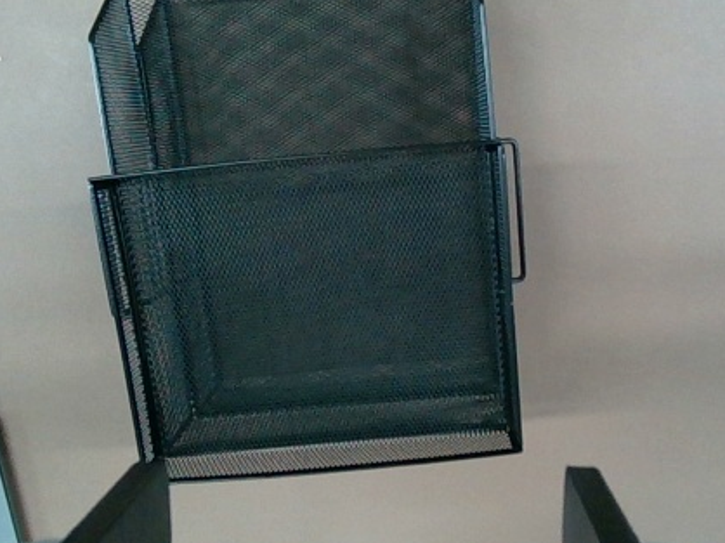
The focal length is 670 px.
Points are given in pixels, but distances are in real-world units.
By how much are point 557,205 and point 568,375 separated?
0.484ft

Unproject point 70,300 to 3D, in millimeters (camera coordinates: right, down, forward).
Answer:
(-246, 24, 591)

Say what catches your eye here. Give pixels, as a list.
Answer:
- black mesh basket (306, 162)

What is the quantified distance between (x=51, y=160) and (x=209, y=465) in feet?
0.954

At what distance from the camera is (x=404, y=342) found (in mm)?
564

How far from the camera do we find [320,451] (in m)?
0.453

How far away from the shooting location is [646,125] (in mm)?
519

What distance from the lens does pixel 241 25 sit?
1.734ft

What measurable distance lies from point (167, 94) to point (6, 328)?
0.251 m

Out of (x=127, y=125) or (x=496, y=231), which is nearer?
(x=496, y=231)

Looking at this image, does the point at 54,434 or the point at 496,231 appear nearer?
the point at 496,231

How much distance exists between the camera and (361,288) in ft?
1.829

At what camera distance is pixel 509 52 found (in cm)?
51.7

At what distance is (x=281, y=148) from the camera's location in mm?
548

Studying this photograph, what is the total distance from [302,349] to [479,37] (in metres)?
0.289

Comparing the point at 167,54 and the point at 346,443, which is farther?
the point at 167,54

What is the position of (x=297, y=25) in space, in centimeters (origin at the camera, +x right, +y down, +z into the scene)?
(-5.1, -19.4, 52.5)

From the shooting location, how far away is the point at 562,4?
506 mm
